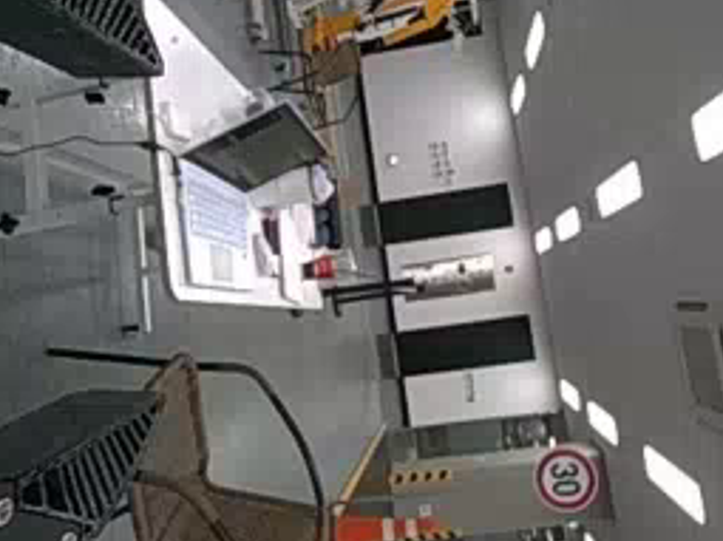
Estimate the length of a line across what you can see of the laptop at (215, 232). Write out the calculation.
True size ≈ 23.5 cm
Opposite edges: (213, 178), (219, 288)
Size in the image = √((219 - 213)² + (288 - 178)²) = 110 px
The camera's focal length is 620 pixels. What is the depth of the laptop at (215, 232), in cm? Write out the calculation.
Distance from the camera = focal length · true size / size in the image = 620 · 23.5 / 110 = 132.5 cm
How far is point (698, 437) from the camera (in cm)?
432.0
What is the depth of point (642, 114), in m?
4.540
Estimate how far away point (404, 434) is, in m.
9.351
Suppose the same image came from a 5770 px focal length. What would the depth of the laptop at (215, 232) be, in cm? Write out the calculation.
Distance from the camera = focal length · true size / size in the image = 5770 · 23.5 / 110 = 1232.7 cm
